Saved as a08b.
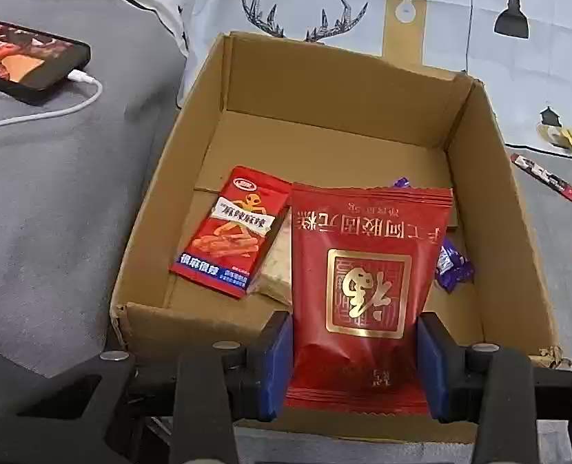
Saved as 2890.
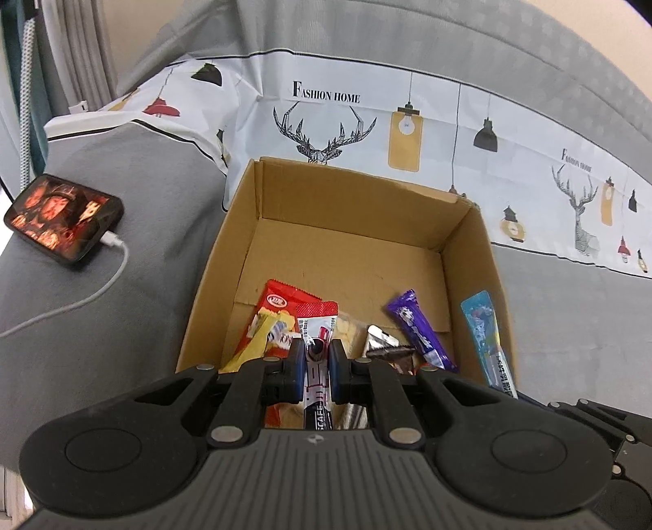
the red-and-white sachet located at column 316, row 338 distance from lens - 0.140 m
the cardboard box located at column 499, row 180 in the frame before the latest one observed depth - 0.425 m
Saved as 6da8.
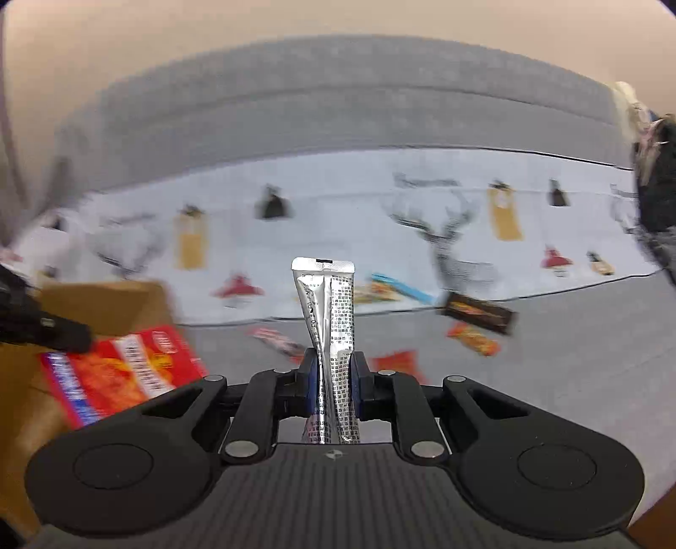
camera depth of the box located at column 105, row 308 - 0.374 m
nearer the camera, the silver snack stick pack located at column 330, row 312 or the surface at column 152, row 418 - the surface at column 152, row 418
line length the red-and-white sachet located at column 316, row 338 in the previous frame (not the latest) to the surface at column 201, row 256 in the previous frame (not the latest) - 0.249 m
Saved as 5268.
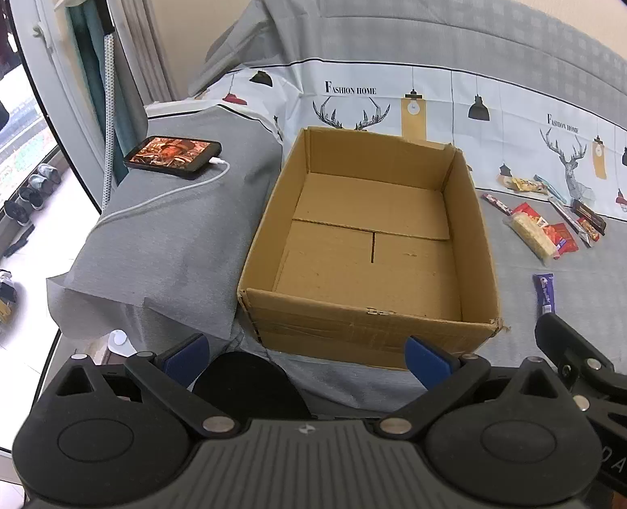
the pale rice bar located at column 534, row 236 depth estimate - 0.462 m
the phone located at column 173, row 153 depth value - 0.393 m
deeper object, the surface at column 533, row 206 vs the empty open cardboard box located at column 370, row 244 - the surface at column 533, row 206
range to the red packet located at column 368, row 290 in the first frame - 0.155 m
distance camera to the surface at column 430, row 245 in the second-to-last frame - 0.535 m
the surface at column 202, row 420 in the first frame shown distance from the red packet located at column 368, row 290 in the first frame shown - 0.088 m
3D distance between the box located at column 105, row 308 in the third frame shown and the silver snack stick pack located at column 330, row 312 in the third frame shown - 0.399 m
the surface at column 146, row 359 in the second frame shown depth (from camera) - 0.228 m
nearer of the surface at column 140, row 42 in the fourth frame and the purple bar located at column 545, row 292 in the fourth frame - the purple bar located at column 545, row 292 in the fourth frame
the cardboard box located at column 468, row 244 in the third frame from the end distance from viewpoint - 0.343 m
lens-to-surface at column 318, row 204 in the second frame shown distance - 0.379 m
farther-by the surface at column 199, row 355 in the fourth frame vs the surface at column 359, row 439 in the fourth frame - 0.067 m
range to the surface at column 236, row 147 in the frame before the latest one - 0.536 m
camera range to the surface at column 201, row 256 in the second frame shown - 0.341 m
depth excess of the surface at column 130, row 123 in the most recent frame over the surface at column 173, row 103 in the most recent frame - 0.240 m
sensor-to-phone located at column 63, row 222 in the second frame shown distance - 0.198 m
